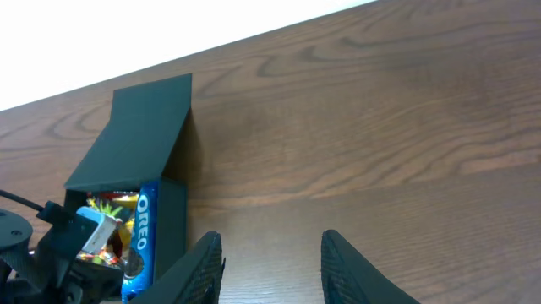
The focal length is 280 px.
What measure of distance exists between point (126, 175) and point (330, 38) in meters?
0.443

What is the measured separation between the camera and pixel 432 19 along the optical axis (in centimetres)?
47.7

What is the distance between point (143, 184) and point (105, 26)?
33.4cm

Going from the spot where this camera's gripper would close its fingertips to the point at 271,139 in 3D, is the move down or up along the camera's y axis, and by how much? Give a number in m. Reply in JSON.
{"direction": "up", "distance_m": 0.054}

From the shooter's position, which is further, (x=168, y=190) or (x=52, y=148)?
(x=52, y=148)

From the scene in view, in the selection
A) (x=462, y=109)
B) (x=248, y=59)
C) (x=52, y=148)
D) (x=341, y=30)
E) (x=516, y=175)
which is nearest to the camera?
(x=516, y=175)

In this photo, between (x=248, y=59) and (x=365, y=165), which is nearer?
(x=365, y=165)

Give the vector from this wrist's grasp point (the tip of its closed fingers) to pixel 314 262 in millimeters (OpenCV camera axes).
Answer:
(72, 135, 321)

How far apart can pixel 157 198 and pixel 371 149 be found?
350 mm

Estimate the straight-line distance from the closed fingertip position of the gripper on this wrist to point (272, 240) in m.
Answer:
0.365

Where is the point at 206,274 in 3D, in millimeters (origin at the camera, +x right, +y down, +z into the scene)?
(-18, 36, 80)

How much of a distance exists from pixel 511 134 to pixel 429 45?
18.9cm

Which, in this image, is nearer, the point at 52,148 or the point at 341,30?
the point at 341,30

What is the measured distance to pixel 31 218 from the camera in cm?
58.9

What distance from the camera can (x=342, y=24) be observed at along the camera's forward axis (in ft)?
1.717

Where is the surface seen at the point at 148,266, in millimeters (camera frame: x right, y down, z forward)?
(-175, 170, 400)

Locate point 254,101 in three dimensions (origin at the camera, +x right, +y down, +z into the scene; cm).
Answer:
(-2.6, -9.3, 52.6)

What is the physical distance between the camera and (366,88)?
1.553 feet

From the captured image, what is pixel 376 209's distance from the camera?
41.4 centimetres

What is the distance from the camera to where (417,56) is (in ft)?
1.526

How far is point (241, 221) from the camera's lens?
46.5 centimetres

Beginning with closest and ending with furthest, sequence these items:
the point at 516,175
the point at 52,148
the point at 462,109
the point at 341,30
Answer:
1. the point at 516,175
2. the point at 462,109
3. the point at 341,30
4. the point at 52,148

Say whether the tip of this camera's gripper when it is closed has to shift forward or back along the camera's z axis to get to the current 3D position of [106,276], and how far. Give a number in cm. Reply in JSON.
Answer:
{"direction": "forward", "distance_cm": 24.5}

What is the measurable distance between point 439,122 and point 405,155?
0.248ft

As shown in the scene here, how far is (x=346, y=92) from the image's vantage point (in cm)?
48.2

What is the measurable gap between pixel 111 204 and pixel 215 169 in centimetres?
19.3

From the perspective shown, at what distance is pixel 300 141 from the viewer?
47.8cm
